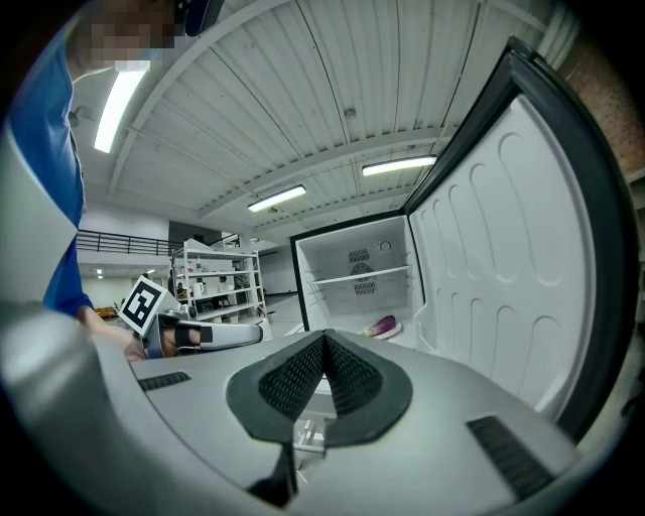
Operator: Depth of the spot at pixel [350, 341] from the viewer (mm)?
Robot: 93 mm.
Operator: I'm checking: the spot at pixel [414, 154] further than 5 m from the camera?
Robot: No.
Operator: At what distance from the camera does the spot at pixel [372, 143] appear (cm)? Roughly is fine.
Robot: 191 cm.
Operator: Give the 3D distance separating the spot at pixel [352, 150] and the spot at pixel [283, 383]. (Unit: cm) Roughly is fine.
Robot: 259 cm.
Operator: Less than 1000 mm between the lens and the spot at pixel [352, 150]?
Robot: No.
